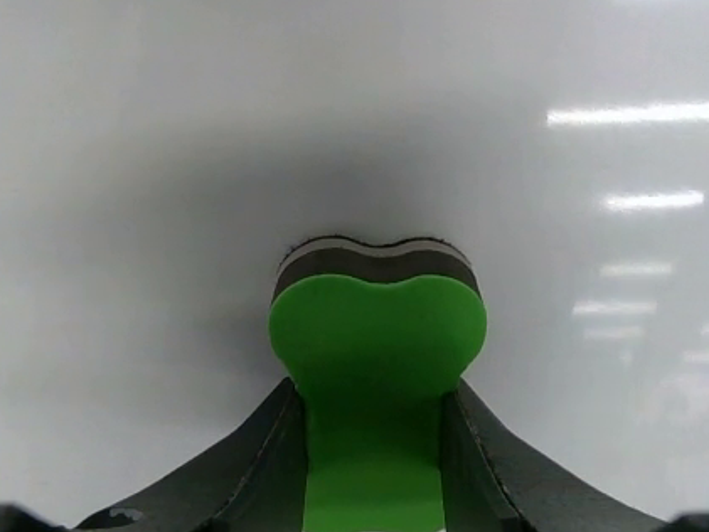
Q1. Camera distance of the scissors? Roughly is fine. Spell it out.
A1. not in view

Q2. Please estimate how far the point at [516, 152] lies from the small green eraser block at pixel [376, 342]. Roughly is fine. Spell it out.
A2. forty-six millimetres

